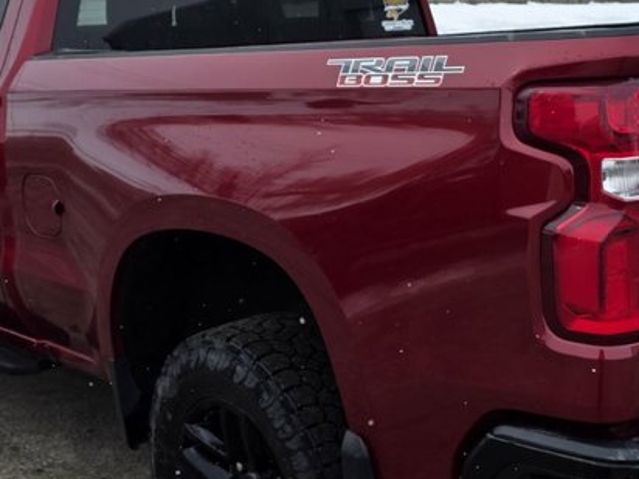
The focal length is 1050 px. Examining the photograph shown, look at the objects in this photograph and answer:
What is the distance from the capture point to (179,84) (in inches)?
99.9

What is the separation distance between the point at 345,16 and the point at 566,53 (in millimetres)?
2028

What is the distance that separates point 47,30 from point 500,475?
1964mm

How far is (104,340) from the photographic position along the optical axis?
9.61 ft

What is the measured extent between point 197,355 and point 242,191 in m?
0.45

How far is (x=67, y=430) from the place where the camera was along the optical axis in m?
4.03

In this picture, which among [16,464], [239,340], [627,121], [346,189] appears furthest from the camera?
[16,464]

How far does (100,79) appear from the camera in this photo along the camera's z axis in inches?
110

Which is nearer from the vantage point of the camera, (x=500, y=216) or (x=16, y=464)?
(x=500, y=216)

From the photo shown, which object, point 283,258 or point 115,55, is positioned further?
point 115,55

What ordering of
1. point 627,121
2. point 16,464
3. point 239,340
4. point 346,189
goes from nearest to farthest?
point 627,121, point 346,189, point 239,340, point 16,464

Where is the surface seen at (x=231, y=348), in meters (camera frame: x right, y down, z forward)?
(-0.20, 0.24, 2.47)

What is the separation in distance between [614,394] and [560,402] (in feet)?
0.32

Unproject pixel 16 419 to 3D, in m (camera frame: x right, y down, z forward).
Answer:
(-1.13, 0.67, 4.14)

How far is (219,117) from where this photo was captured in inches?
95.1

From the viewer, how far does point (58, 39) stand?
317 centimetres

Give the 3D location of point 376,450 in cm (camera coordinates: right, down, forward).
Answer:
(12, 43, 220)

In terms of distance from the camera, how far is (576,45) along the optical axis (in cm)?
175

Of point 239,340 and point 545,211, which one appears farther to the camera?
point 239,340

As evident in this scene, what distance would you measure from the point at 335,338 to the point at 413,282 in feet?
0.86

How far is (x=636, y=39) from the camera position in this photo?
1.77 metres

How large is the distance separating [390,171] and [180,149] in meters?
0.69

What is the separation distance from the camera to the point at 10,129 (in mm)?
3113
